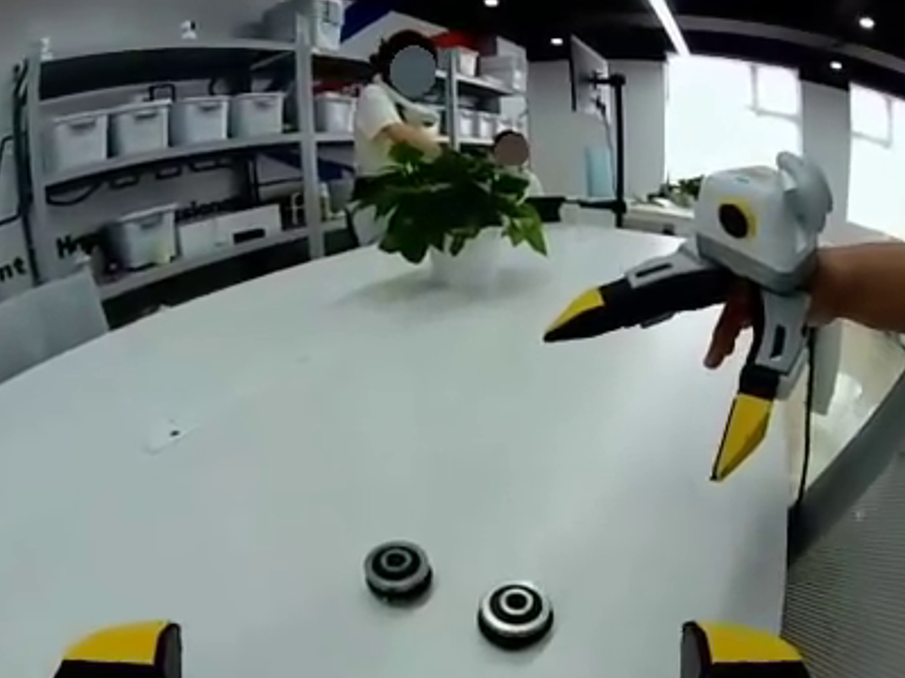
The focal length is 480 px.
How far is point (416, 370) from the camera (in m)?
0.600
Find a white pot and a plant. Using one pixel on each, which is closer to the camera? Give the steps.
White pot: pixel (468, 270), depth ≈ 91.5 cm
Plant: pixel (438, 202), depth ≈ 82.4 cm
Compare the depths: 82.4 < 91.5
Closer: plant
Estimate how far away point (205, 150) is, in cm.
178.5
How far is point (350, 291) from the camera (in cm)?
96.7
